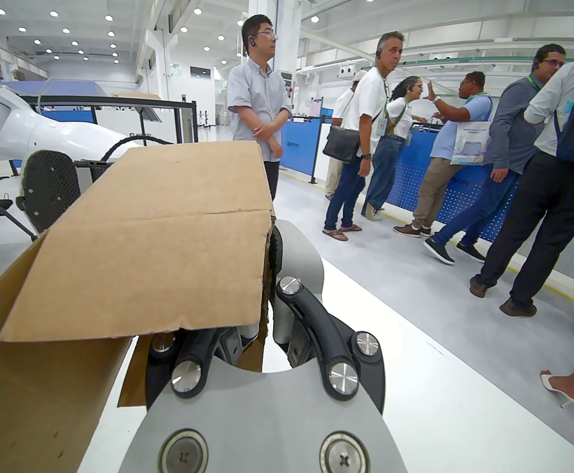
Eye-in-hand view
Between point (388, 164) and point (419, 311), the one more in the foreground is point (419, 311).
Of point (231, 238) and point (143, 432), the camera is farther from point (231, 238).
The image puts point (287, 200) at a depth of 9.9ft.
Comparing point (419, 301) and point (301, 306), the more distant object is point (419, 301).
